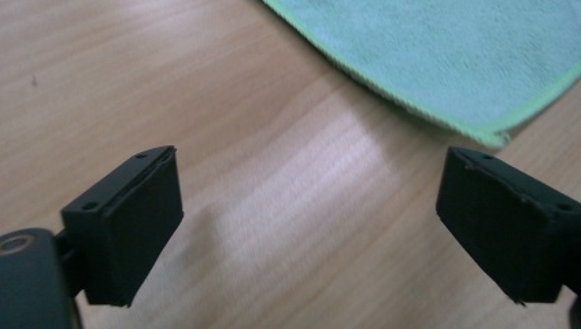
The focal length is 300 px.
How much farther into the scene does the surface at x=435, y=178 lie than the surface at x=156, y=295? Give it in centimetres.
2.1 cm
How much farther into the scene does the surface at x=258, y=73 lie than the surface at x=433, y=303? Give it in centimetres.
4.3 cm
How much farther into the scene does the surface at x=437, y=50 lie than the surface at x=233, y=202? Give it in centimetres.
3.8 cm
